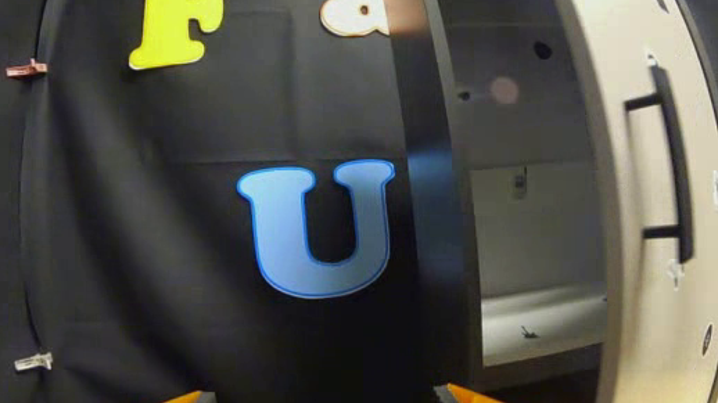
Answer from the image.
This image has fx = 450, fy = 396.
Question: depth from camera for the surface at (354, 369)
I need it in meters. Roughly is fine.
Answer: 0.98

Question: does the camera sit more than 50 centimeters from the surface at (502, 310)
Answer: Yep.

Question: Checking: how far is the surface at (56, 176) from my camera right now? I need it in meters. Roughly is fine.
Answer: 0.90

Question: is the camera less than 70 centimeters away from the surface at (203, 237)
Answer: Nope.

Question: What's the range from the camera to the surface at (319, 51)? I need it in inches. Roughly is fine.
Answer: 40

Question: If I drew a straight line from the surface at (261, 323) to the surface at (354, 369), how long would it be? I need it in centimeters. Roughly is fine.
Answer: 25

